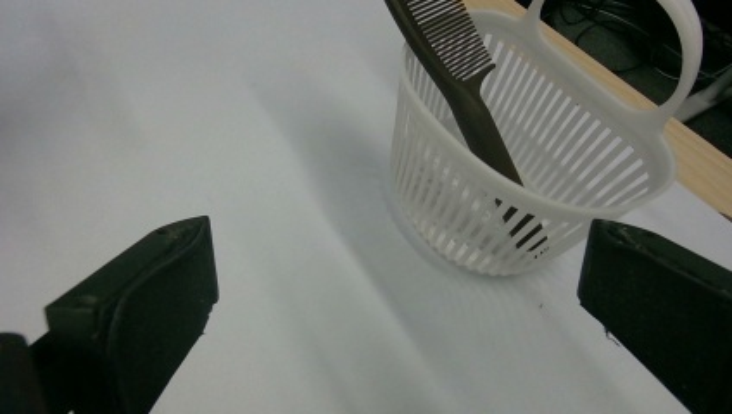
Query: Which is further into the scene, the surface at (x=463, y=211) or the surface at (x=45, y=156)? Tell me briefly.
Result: Looks like the surface at (x=45, y=156).
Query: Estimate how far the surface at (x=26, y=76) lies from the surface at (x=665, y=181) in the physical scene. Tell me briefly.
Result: roughly 42.3 cm
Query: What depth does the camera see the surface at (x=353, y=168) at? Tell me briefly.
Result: Approximately 26.8 cm.
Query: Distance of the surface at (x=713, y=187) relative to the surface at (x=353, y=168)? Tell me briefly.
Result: That's roughly 29.3 cm.
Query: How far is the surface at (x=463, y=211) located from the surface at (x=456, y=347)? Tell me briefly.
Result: Close to 7.9 cm.
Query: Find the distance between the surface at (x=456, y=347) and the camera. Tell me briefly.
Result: Maybe 20.9 cm.
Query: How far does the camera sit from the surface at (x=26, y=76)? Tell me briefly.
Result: Looks like 29.0 cm.
